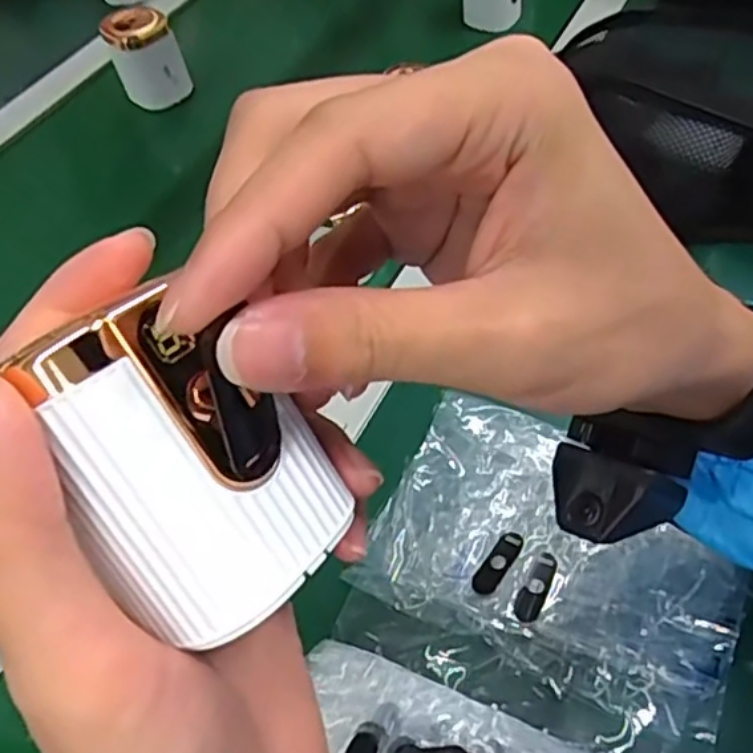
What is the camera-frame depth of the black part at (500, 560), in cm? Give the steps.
Opposite edges: (517, 534), (476, 594)
Actual size across the line of sight ≈ 4.0 cm
Apparent size = √((517 − 476)² + (594 − 534)²) = 73 px
Focal length ≈ 750 px
Distance = focal length × actual size ÷ apparent size = 750 × 4.0 ÷ 73 = 41.1 cm
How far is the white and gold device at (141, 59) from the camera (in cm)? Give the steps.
Opposite edges: (124, 7), (166, 110)
Actual size across the line of sight ≈ 10.4 cm
Apparent size = √((166 − 124)² + (110 − 7)²) = 111 px
Distance = focal length × actual size ÷ apparent size = 750 × 10.4 ÷ 111 = 70.3 cm
